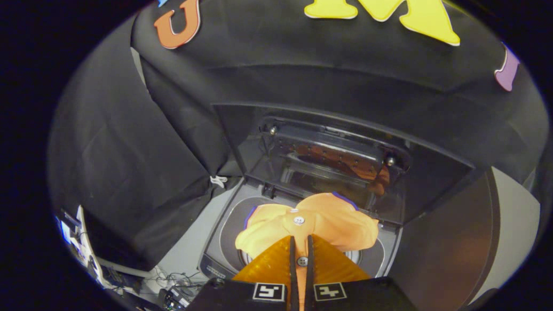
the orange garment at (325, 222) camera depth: 13 cm
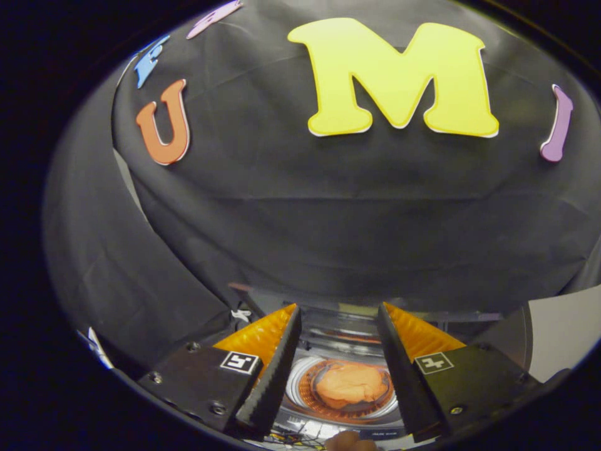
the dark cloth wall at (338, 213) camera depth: 51 cm
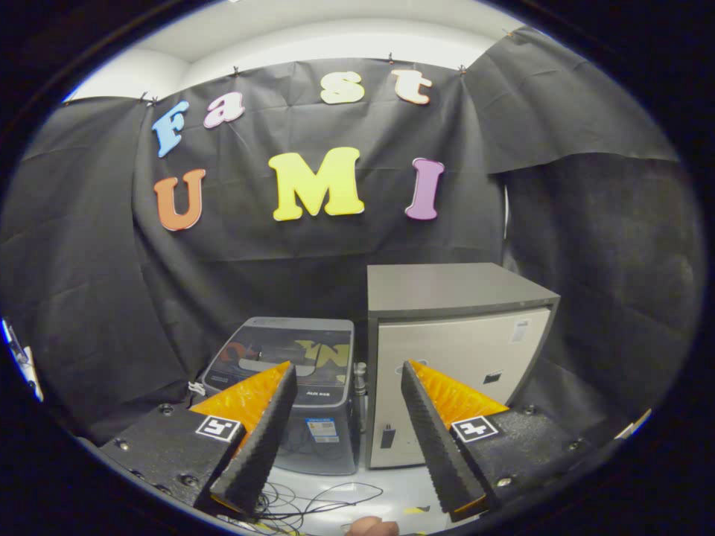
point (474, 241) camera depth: 91 cm
